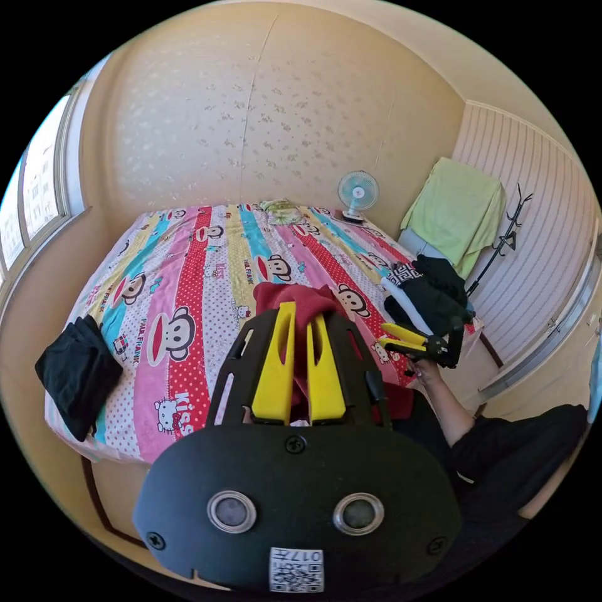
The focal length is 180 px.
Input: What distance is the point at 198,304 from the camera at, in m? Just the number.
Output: 0.52
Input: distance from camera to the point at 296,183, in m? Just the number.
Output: 1.31
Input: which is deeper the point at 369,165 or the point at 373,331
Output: point at 369,165
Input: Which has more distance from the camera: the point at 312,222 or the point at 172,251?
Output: point at 312,222
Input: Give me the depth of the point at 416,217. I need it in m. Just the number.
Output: 1.75
